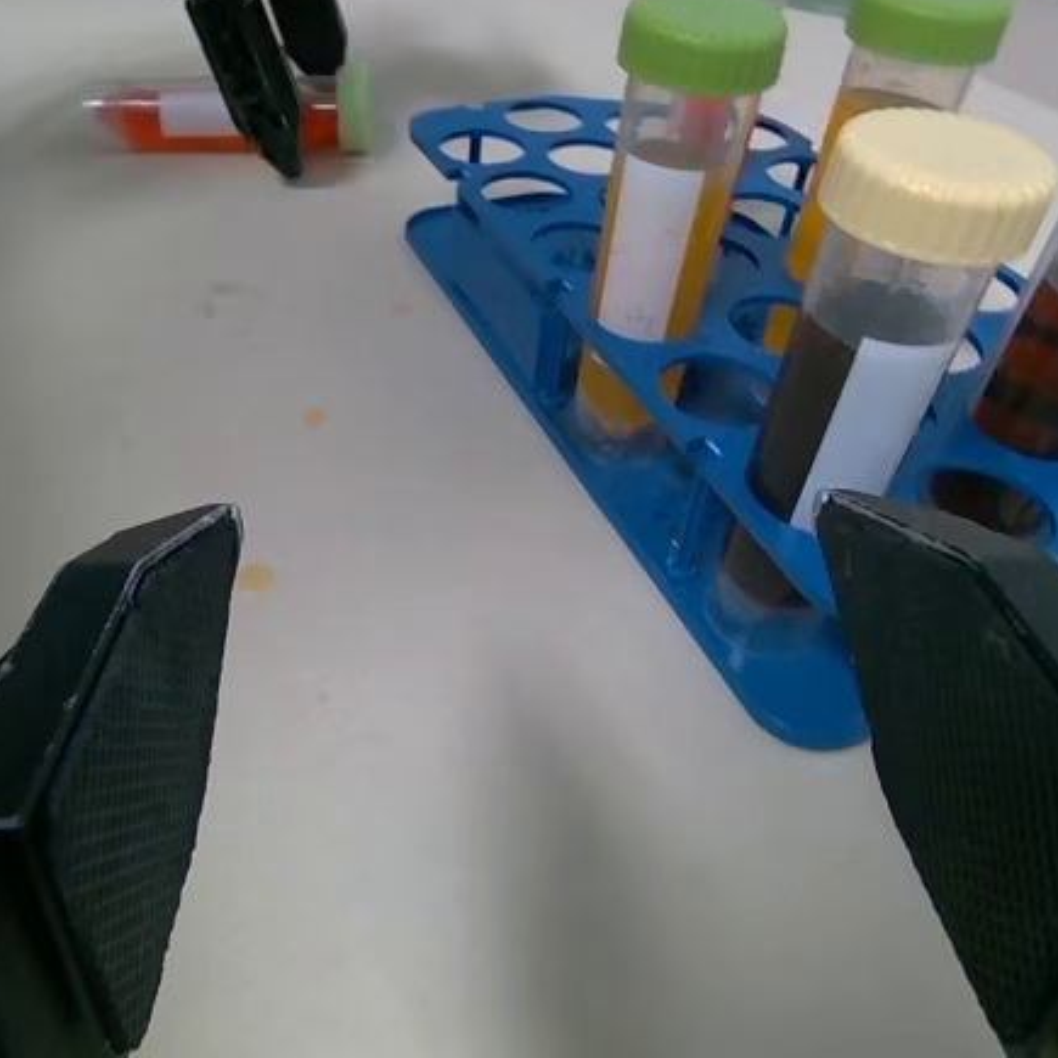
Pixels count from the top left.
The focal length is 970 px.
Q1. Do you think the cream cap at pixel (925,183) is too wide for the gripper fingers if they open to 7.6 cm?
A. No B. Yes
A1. A

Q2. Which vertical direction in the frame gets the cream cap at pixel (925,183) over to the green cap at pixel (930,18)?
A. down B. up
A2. B

